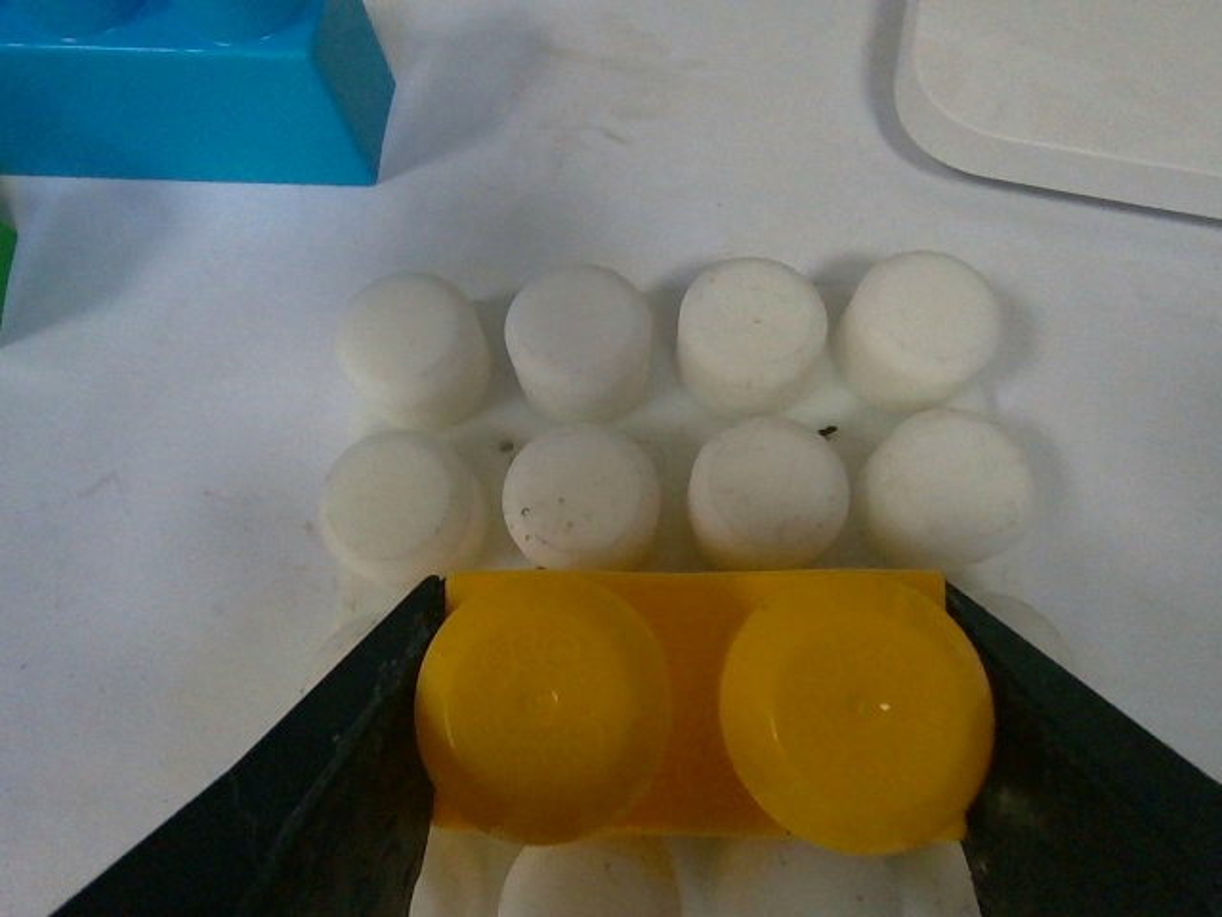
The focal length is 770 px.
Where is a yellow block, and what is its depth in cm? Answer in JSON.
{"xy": [812, 705], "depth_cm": 7.1}
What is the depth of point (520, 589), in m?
0.079
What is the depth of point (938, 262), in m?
0.140
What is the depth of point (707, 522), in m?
0.124
